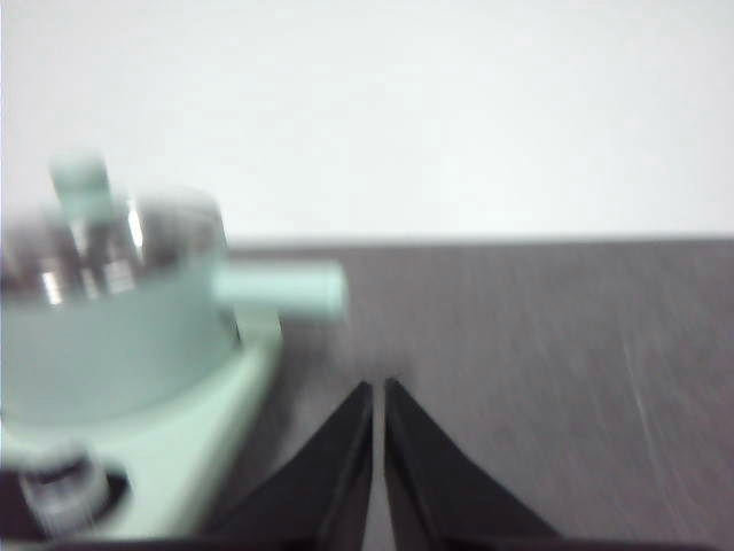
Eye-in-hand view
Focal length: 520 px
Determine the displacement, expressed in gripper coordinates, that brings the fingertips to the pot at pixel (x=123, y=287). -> Left: 135 mm, down: 35 mm and forward: 152 mm.
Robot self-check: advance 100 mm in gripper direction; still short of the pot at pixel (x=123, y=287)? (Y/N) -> Y.
